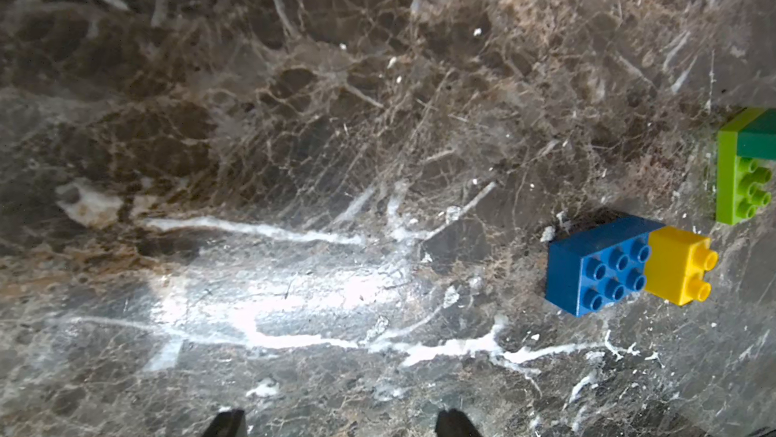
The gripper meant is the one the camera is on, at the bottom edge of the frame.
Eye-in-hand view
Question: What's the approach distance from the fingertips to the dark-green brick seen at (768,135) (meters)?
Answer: 0.150 meters

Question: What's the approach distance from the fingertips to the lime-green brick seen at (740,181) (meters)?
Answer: 0.162 meters

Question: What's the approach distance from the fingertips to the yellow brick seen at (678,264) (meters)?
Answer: 0.098 meters

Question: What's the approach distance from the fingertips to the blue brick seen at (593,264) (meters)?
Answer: 0.093 meters

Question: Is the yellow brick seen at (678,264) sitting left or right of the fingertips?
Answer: right

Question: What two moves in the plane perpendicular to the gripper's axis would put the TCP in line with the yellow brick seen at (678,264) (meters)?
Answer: 0.168 meters to the right and 0.021 meters down

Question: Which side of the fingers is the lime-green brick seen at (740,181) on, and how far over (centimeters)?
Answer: 25.1 centimeters to the right

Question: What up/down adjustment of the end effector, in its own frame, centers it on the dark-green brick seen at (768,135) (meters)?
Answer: 0.025 meters up

